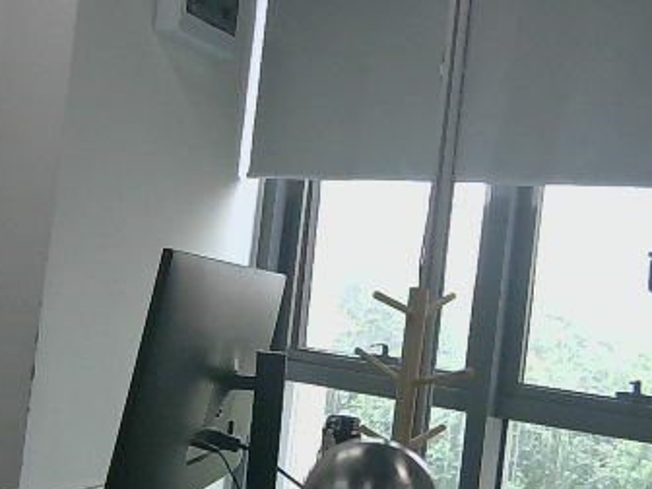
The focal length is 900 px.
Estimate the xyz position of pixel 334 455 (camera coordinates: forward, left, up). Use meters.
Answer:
(0.162, -0.002, -0.038)

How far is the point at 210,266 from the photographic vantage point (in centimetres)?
120.2

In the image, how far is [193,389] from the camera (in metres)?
1.203

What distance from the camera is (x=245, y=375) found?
4.649ft

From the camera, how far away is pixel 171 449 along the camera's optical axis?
116.5cm

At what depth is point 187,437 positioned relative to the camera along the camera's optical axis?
1.212 m

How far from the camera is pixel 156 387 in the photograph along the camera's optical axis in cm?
109.0

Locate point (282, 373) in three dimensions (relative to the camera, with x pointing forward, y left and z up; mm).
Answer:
(1312, 64, -189)

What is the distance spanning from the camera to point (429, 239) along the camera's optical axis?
1585mm

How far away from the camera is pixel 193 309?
1.163 metres

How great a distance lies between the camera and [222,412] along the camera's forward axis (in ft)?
4.358

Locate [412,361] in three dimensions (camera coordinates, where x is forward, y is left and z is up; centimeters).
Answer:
(122.9, -11.8, -16.1)
